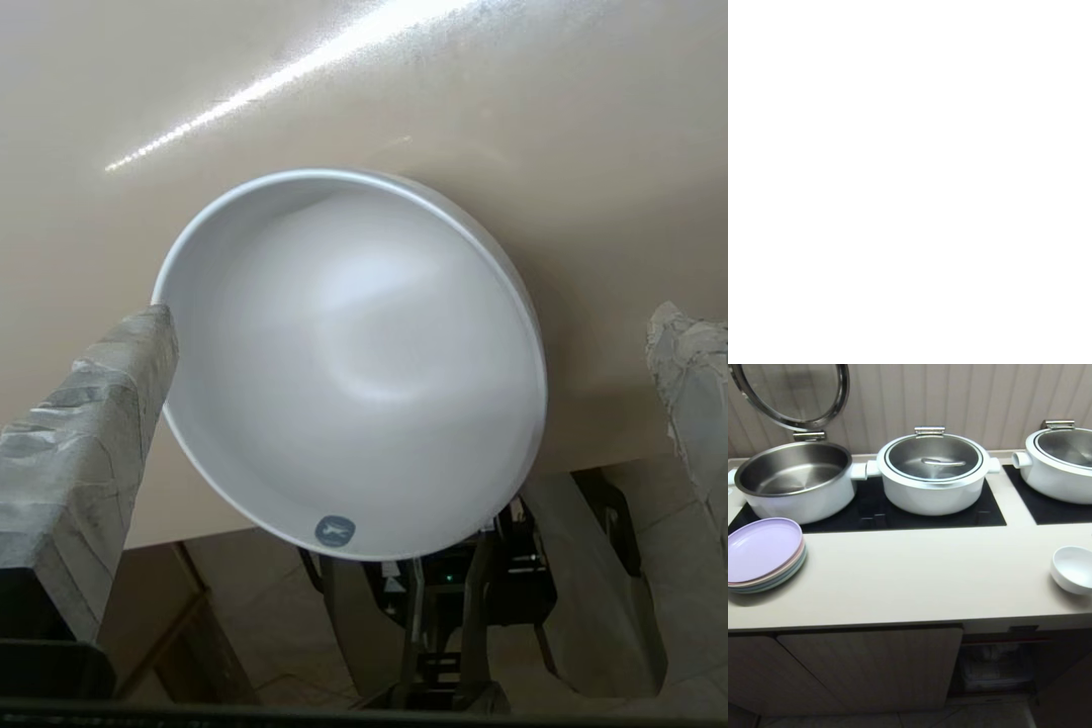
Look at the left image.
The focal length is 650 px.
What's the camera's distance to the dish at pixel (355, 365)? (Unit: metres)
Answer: 0.22m.
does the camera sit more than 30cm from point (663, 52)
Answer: No.
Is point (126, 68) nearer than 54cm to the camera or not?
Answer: Yes.
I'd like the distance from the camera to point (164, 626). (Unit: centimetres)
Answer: 162cm.
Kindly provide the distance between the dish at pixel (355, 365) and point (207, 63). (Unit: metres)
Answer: 0.11m.
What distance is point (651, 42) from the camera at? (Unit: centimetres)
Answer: 18cm.
